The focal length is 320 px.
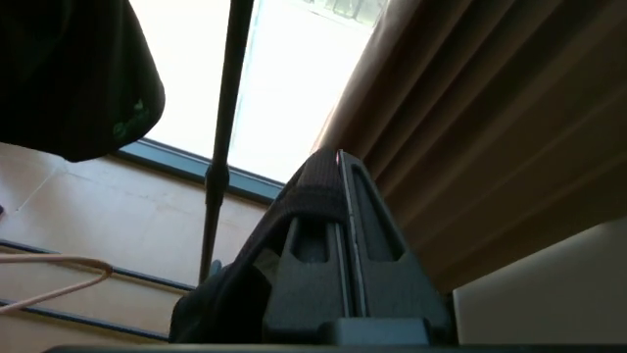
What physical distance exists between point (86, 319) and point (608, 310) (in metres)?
1.426

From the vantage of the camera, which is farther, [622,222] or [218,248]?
[218,248]

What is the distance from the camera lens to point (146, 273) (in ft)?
3.555

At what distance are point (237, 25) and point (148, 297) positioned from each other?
1.032 metres

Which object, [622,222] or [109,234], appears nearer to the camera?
[622,222]

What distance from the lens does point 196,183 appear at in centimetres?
134.3

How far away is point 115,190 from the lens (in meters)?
1.207

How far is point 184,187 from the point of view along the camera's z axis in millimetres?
1316

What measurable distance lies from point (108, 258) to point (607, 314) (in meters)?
1.450

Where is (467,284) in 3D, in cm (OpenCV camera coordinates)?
(59.4, 40.4, 119.1)

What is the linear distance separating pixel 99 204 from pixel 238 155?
0.575 m

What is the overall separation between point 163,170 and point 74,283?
507 mm

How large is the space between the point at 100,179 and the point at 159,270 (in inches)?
17.17

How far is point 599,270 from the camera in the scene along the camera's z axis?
2.653ft

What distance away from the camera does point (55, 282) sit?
0.984 meters

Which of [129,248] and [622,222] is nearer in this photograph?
[622,222]

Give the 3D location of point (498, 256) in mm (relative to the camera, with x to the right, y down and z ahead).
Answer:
(653, 273, 1096)

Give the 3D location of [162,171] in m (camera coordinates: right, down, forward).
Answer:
(-0.619, -0.029, 1.320)

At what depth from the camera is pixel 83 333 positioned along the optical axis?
93.6cm

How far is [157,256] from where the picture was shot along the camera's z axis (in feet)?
3.695

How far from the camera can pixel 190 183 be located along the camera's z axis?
1.334m
